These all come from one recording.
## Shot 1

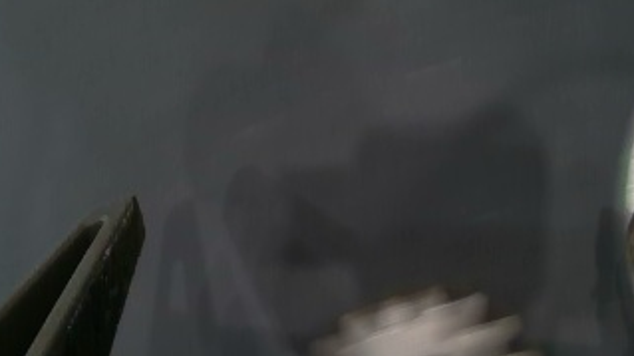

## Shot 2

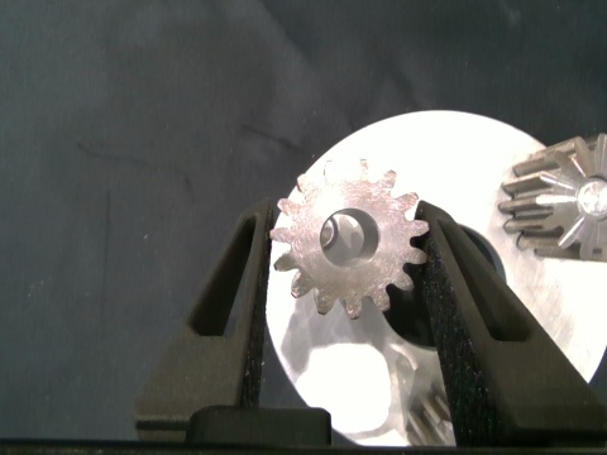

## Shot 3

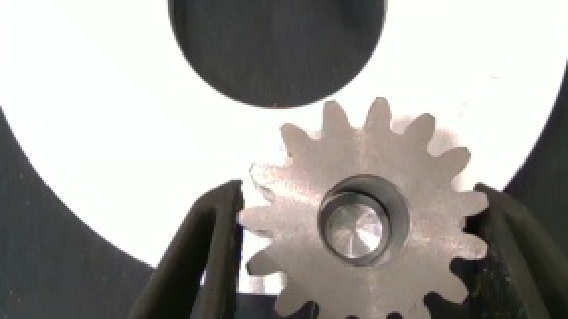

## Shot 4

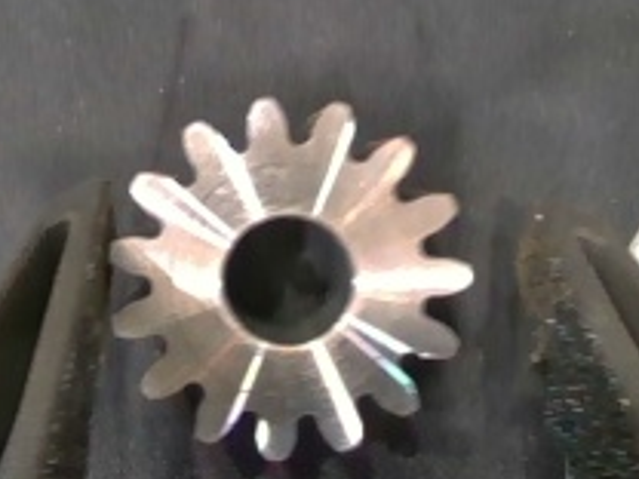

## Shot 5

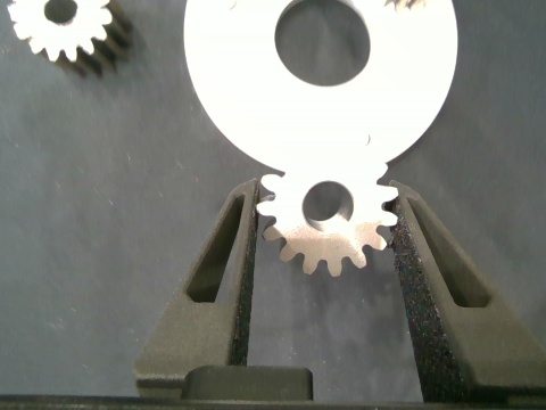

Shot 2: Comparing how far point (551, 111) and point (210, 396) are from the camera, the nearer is point (210, 396).
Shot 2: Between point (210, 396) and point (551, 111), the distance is 17.1 cm.
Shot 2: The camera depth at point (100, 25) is 16.6 cm.
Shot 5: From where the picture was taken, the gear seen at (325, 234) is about 10.8 cm away.
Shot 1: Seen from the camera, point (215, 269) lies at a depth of 15.4 cm.
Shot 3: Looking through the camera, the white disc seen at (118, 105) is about 15.5 cm away.
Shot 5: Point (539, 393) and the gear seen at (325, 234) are 6.1 cm apart.
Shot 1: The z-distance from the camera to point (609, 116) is 14.4 cm.
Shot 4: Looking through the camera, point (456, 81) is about 14.2 cm away.
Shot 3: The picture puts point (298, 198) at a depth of 11.0 cm.
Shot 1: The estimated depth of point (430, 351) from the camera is 14.4 cm.
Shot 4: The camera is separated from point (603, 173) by 14.5 cm.
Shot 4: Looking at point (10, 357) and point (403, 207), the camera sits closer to point (10, 357).
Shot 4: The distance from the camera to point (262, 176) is 11.9 cm.
